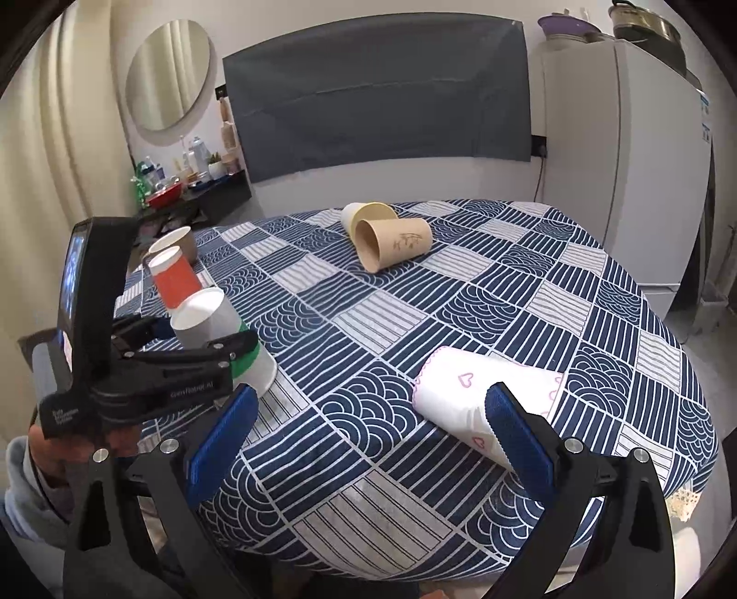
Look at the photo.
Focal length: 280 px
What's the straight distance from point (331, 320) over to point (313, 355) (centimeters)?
5.1 cm.
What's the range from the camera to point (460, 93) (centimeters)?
76.5 cm.
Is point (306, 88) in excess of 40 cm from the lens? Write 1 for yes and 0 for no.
1
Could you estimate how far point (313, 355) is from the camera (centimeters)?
26.9 cm.
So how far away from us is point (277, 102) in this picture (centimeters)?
84.6 cm.
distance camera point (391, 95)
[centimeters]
80.6 cm.
